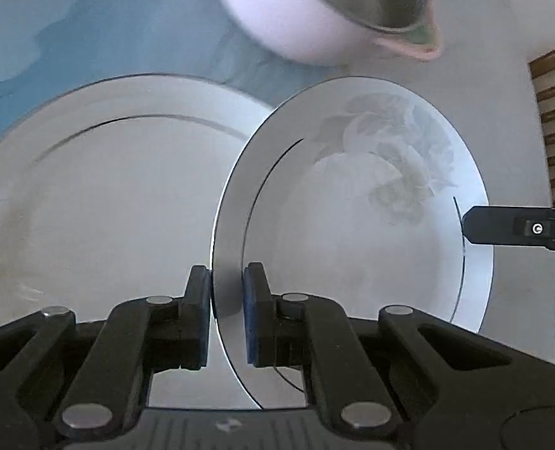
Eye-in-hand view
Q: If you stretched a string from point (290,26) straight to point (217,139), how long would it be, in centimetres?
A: 7 cm.
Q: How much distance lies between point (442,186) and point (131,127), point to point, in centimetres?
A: 14 cm.
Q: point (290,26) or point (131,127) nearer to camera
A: Point (131,127).
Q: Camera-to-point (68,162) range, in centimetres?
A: 18 cm.
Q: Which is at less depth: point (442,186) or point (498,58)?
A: Point (442,186).
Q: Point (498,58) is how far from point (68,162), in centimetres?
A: 44 cm.
